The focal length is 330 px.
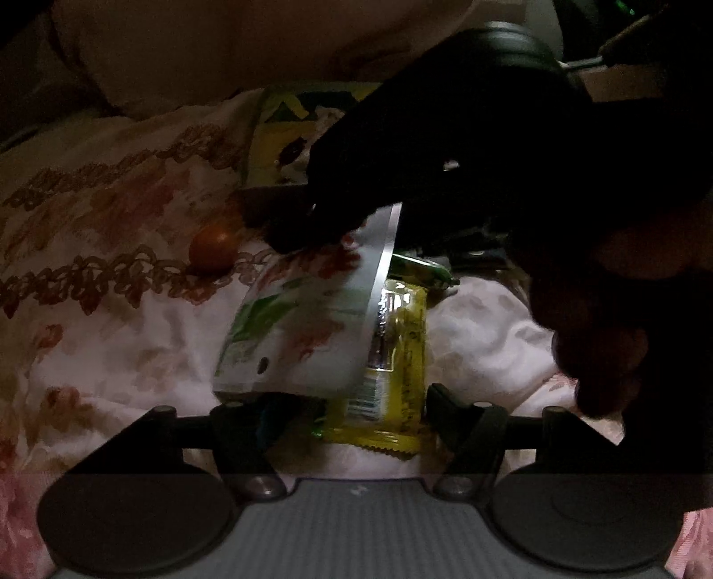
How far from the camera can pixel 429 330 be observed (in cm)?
19.4

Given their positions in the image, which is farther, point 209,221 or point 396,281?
point 209,221

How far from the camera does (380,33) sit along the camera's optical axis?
1.556 feet

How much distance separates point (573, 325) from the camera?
8.5cm

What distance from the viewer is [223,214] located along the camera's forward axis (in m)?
0.246

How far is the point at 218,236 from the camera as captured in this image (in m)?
0.205

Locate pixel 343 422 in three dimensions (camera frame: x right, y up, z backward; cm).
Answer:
(-0.8, -5.1, -14.4)

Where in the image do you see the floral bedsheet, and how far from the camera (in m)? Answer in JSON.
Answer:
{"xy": [112, 276], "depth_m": 0.184}

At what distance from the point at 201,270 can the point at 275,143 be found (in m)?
0.193

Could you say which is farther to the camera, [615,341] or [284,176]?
[284,176]

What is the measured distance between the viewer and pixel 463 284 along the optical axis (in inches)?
8.62

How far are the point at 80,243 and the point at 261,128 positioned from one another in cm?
24.0

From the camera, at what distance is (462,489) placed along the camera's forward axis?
58 mm

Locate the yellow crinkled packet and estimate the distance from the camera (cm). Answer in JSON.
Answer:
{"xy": [397, 356], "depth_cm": 16.3}

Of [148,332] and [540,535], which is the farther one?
[148,332]

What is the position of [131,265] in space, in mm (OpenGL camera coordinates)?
(-160, 31, -189)

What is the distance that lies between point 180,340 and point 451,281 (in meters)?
0.168

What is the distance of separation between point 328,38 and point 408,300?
60.2cm

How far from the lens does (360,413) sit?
0.480ft
